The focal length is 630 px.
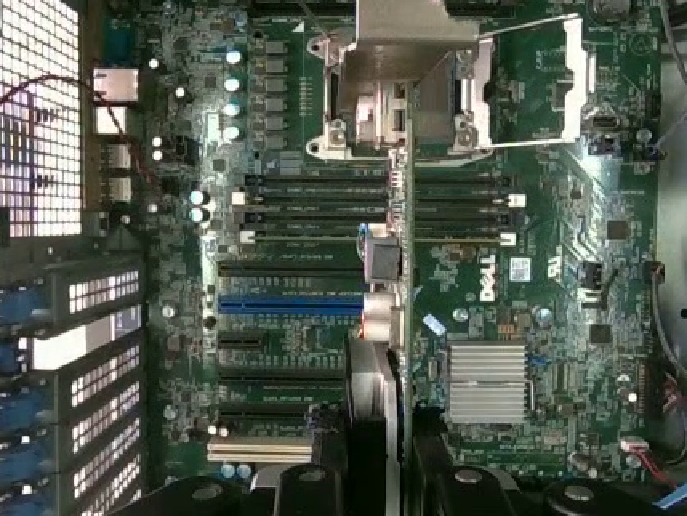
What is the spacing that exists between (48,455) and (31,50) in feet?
0.556

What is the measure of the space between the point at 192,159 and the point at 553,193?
201 millimetres

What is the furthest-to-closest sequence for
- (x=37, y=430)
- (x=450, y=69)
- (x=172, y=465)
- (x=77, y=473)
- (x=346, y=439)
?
(x=172, y=465) > (x=450, y=69) > (x=77, y=473) > (x=37, y=430) > (x=346, y=439)

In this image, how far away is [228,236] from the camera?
1.161 ft

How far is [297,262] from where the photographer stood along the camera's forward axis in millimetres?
353

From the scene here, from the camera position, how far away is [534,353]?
1.159ft

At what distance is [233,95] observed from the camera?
34.8 cm

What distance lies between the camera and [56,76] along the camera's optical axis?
26.5 cm

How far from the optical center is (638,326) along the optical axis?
35.1 centimetres

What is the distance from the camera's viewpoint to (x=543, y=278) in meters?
0.350

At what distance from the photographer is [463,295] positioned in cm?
35.2

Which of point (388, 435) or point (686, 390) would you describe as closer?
point (388, 435)

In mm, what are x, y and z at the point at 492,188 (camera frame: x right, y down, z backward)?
(82, -38, -346)

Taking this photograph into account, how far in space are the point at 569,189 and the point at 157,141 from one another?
22.7 centimetres

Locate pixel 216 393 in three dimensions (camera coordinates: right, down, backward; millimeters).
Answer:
(-72, 77, -360)

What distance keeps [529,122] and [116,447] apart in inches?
10.89

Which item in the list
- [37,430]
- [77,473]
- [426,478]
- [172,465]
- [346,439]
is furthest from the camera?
[172,465]

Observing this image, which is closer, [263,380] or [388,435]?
[388,435]

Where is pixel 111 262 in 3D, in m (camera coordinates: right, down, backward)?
(-0.115, 0.002, -0.312)

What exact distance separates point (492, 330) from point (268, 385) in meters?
0.130

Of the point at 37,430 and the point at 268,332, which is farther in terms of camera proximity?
the point at 268,332

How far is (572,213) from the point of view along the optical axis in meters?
0.347

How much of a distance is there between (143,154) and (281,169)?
0.251 feet
